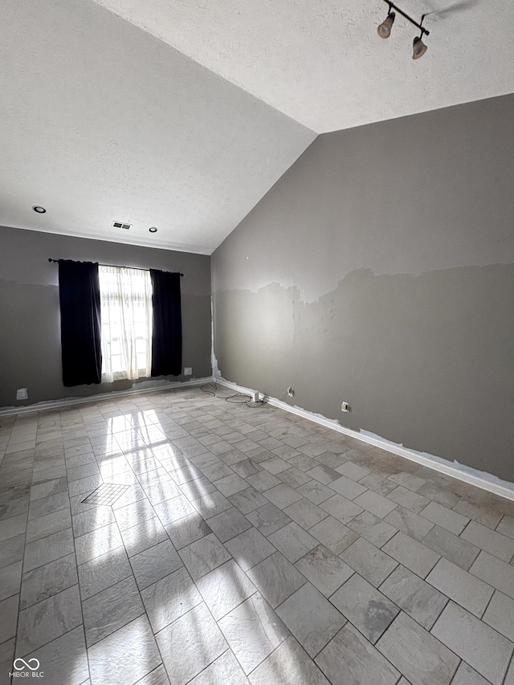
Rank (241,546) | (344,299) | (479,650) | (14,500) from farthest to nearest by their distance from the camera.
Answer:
(344,299), (14,500), (241,546), (479,650)

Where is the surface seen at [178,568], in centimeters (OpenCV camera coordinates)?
(-41, 118, 144)

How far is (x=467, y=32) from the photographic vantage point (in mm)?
1514

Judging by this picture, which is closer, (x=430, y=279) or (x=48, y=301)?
(x=430, y=279)

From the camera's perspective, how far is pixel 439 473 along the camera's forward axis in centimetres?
226

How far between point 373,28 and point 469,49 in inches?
22.5

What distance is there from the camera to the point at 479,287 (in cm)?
203

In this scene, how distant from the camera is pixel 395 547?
5.10 feet

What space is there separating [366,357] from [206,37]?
2812 mm

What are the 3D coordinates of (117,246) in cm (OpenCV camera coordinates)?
(-223, -154, 440)

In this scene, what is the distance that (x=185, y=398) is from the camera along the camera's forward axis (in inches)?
174

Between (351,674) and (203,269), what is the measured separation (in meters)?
5.21

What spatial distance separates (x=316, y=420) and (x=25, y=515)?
2718 mm

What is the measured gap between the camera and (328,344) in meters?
3.11

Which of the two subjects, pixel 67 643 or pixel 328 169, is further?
pixel 328 169

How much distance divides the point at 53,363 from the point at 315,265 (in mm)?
3883

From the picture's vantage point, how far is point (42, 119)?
2340 mm

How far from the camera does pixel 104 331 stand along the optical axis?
170 inches

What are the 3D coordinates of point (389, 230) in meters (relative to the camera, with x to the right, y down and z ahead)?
(1.21, -1.01, 2.50)

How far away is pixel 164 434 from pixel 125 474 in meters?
0.77

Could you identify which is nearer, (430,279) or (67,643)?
(67,643)

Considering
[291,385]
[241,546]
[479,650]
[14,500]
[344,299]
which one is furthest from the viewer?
[291,385]

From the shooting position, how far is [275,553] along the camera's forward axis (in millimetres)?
1515
